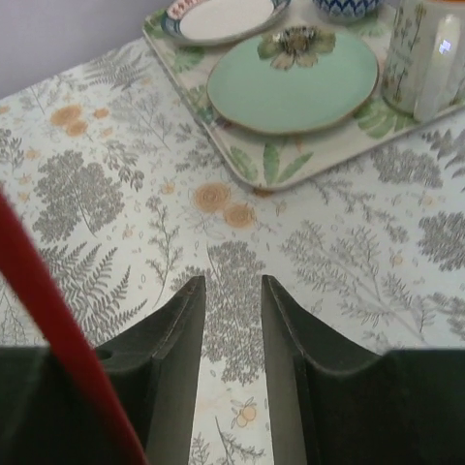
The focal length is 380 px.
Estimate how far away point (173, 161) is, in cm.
44.2
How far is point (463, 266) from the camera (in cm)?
31.4
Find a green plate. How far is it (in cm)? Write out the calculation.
Location: (294, 82)
Edge pixels: (212, 103), (375, 59)
Size in pixels = sqrt((375 - 212)^2 + (103 - 59)^2) = 169 px
Real size ≈ 19.5 cm
Depth = focal length * real size / size in pixels = 380 * 19.5 / 169 = 43.8 cm
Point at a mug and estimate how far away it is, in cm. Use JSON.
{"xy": [434, 53], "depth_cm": 31.6}
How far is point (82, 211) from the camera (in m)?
0.421
